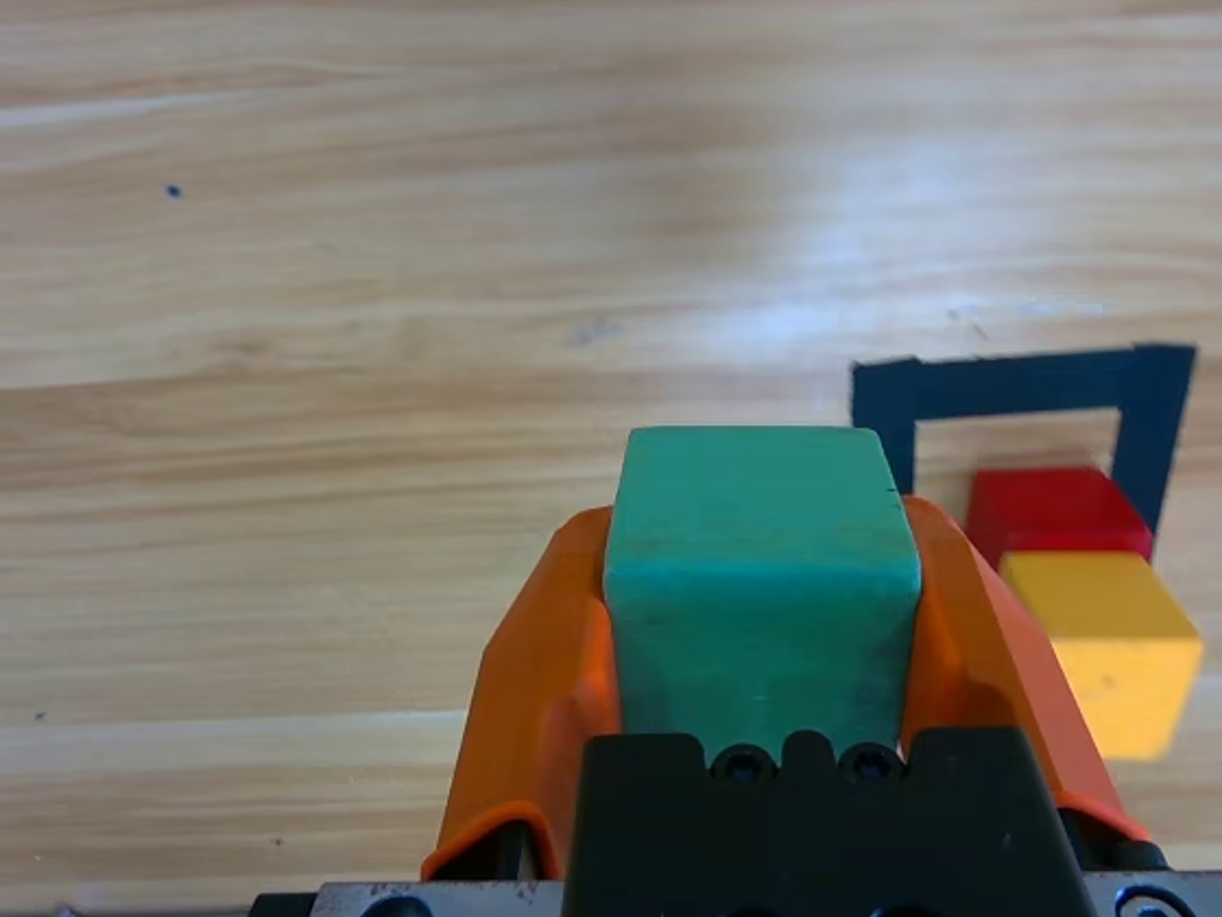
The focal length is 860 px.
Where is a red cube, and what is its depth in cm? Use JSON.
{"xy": [1050, 511], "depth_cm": 25.0}
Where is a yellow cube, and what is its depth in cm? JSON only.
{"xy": [1127, 645], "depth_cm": 20.8}
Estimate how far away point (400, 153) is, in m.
0.23
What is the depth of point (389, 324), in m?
0.26
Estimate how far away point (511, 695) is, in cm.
10.0
